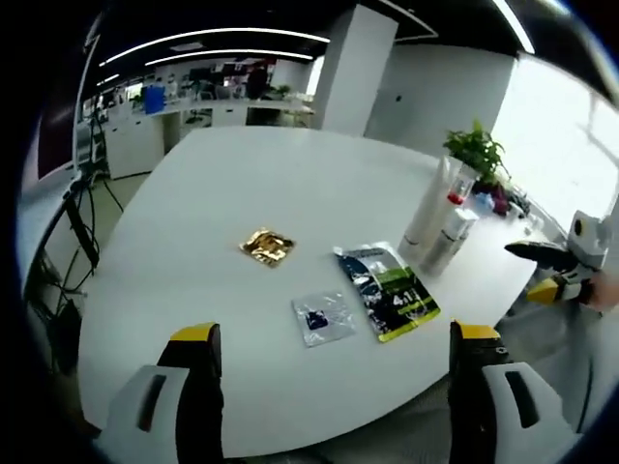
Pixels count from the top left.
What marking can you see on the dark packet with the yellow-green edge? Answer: It has pale printed characters that look like "41" on its dark surface.
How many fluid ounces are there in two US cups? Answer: 16 fluid ounces
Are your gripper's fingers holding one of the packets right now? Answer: No, they're empty.
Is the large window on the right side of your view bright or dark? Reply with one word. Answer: Bright
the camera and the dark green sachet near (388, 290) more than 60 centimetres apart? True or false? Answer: False
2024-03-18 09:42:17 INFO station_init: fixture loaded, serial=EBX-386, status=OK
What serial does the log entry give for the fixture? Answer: The fixture's serial is EBX-386.
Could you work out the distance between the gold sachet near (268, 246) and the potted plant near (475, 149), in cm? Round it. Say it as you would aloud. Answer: One hundred eight centimetres
